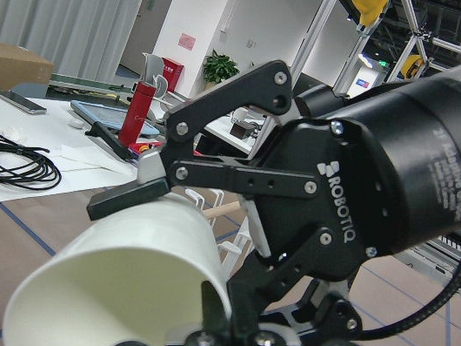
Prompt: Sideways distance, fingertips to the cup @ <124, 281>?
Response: Left by 4.9 centimeters.

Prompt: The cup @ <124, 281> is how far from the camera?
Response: About 19.7 centimeters.

